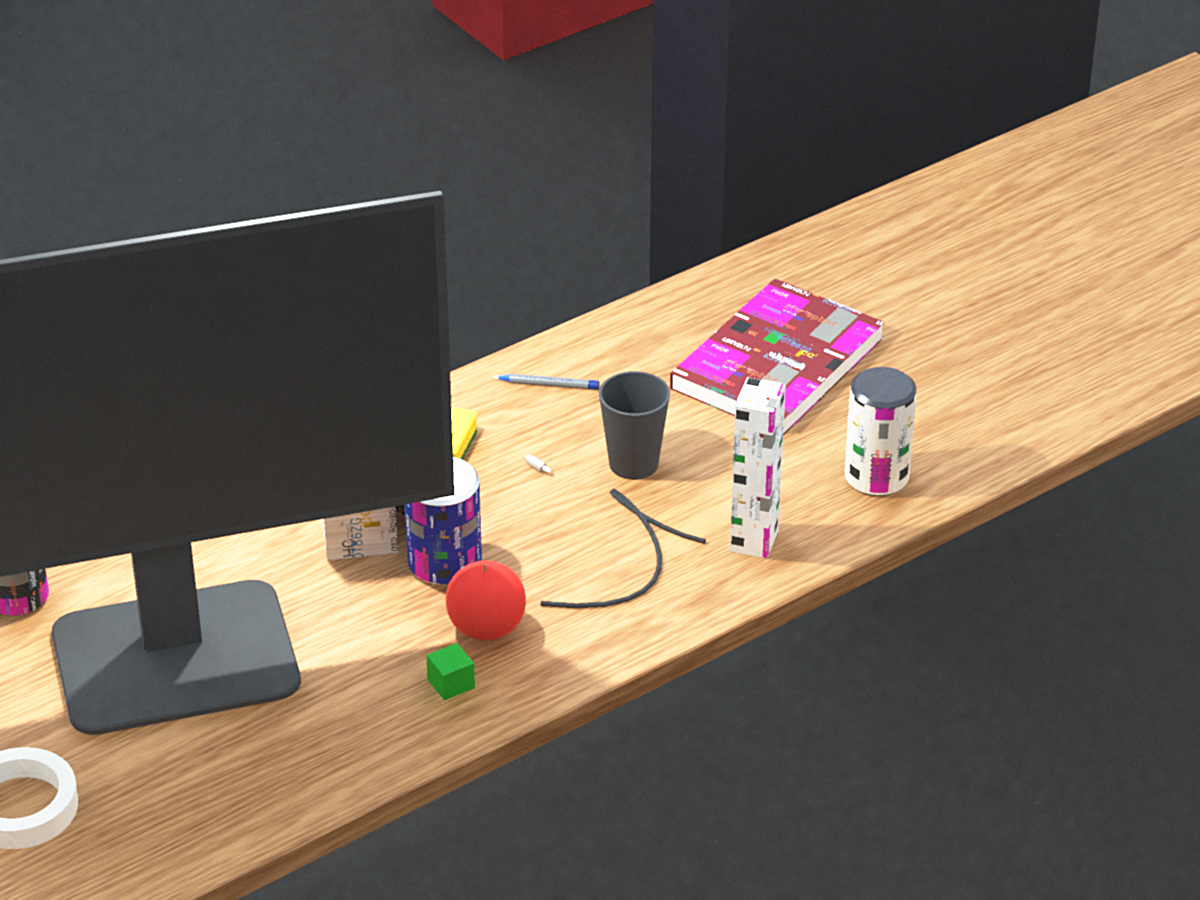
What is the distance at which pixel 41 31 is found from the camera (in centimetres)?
543.4

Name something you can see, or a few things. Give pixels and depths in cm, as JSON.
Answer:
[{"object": "can", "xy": [880, 431], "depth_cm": 309.0}, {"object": "monitor", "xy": [214, 430], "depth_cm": 279.7}]

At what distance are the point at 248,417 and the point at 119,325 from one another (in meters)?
0.16

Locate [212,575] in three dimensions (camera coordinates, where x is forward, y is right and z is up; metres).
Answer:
(3.054, -0.383, -0.124)

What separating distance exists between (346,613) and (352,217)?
48.2cm

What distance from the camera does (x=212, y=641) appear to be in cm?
296.5

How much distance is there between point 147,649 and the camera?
295.1cm

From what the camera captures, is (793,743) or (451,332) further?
(451,332)

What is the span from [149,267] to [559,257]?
226.9 centimetres

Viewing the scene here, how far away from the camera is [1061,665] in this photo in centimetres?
417.9

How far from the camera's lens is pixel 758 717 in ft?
13.45

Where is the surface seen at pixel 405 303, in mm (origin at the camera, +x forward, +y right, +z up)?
(2767, -174, 131)

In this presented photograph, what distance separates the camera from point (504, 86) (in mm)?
5297

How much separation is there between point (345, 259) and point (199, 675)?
18.19 inches

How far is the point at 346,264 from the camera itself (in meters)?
2.72

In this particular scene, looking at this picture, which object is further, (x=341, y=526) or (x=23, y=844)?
(x=341, y=526)

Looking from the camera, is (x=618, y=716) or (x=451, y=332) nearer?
(x=618, y=716)

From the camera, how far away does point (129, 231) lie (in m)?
4.96
